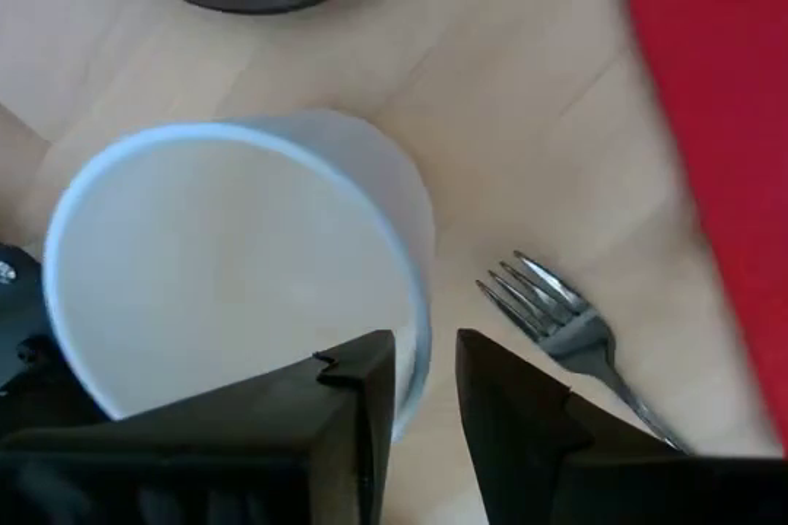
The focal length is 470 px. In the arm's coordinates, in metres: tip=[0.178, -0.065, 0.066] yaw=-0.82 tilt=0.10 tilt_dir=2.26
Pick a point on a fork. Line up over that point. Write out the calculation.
Fork: pixel (555, 315)
Spot straight below the gripper: (409, 350)
Gap right in the image ≈ 0.058 m
Gap up in the image ≈ -0.028 m, ignoring height (the point only appears above the landing spot because of the viewpoint)
Image right, in the arm's axes = (cos(yaw), sin(yaw)) = (cos(-0.82), sin(-0.82)) = (0.682, -0.731)
Image up, in the arm's axes = (-sin(yaw), cos(yaw)) = (0.731, 0.682)
Move = gap right · image right + gap up · image up = 0.058 · (0.682, -0.731) + (-0.028) · (0.731, 0.682) = (0.019, -0.061) m
New position = tip + move = (0.178, -0.065) + (0.019, -0.061) = (0.197, -0.126) m
Length of the move = √(0.019² + (-0.061)²) = 0.064 m
Lined up before the move (within 0.02 m)? 0.064 ≥ 0.02, so no
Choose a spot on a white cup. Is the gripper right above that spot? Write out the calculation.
White cup: pixel (240, 247)
Spot straight below the gripper: (409, 350)
Gap right in the image ≈ -0.060 m
Gap up in the image ≈ 0.007 m
Image right, in the arm's axes = (cos(yaw), sin(yaw)) = (cos(-0.82), sin(-0.82)) = (0.682, -0.731)
Image up, in the arm's axes = (-sin(yaw), cos(yaw)) = (0.731, 0.682)
Move = gap right · image right + gap up · image up = -0.060 · (0.682, -0.731) + 0.007 · (0.731, 0.682) = (-0.036, 0.049) m
New position = tip + move = (0.178, -0.065) + (-0.036, 0.049) = (0.142, -0.016) m
Length of the move = √((-0.036)² + 0.049²) = 0.061 m
Lined up (within 0.02 m)? 0.061 ≥ 0.02, so no
